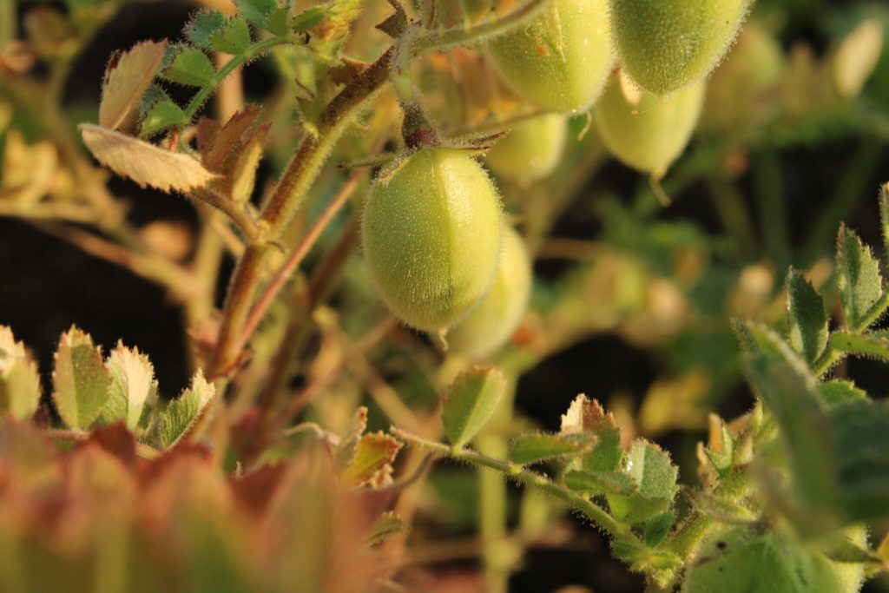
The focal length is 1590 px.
* **depth reading for the green leaf located at [795, 414]:** 139mm
* **real distance the plant stem located at [525, 480] to the unripe pod located at [432, 237]:** 32mm
* **straight-line distance the yellowing leaf located at [144, 161] to the green leaf located at [795, 414]:** 75mm
* **direct distance the spot at [565, 76]–the spot at [0, 360]:** 78mm
* **lens-to-unripe pod located at [432, 237] distance:** 188mm
